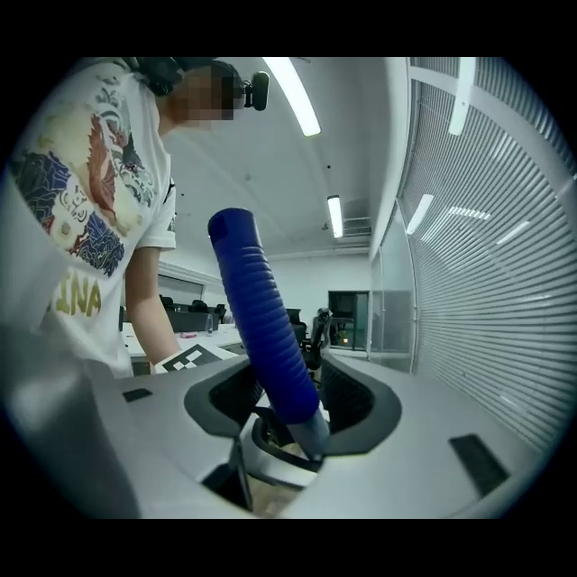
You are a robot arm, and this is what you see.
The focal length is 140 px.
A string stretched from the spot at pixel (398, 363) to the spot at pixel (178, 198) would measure 5.13 m.
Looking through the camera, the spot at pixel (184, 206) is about 2.65 m away.
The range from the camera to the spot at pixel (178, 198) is 2.35 m.
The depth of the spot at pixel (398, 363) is 1.19 m.
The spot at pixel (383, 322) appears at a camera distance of 2.07 m.
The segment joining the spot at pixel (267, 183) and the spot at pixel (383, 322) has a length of 3.50 m.
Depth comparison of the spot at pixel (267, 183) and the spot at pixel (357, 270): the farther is the spot at pixel (357, 270).
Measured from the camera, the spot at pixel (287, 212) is 3.25 m away.
